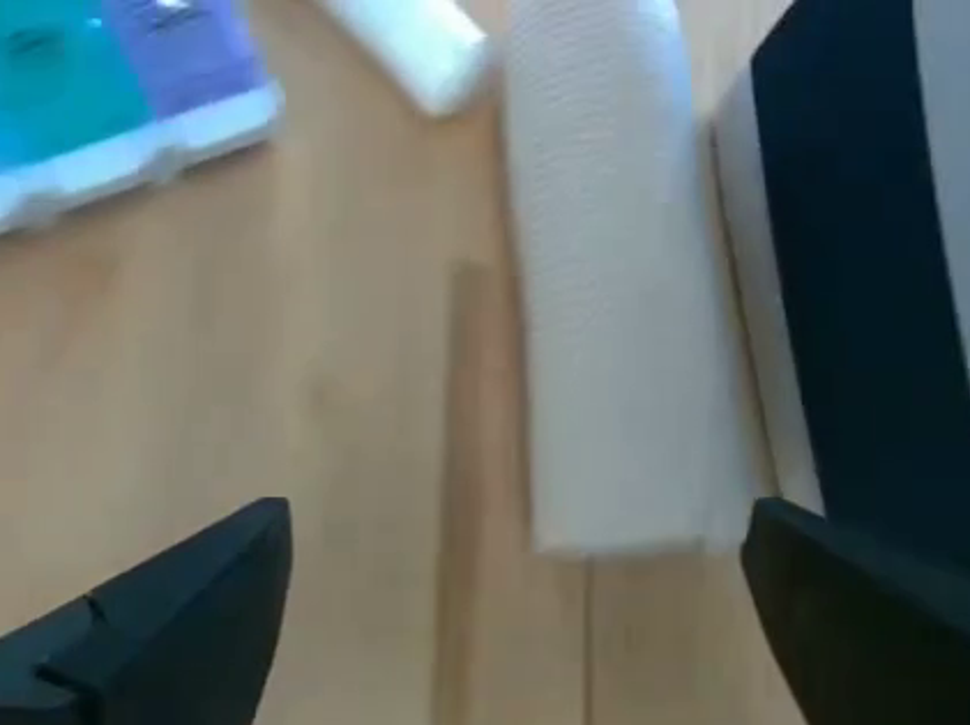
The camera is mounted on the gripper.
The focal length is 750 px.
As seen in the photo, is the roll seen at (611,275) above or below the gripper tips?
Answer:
The roll seen at (611,275) appears above the gripper tips in the photo.
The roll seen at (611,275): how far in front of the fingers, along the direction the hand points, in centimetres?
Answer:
Roughly 9.4 centimetres ahead of the tips.
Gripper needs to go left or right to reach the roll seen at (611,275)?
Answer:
Looks like right.
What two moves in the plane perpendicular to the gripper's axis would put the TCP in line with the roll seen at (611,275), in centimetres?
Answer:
It's 2.5 centimetres right and 2.2 centimetres up.
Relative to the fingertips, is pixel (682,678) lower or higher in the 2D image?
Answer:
Pixel (682,678) is lower in the 2D image.
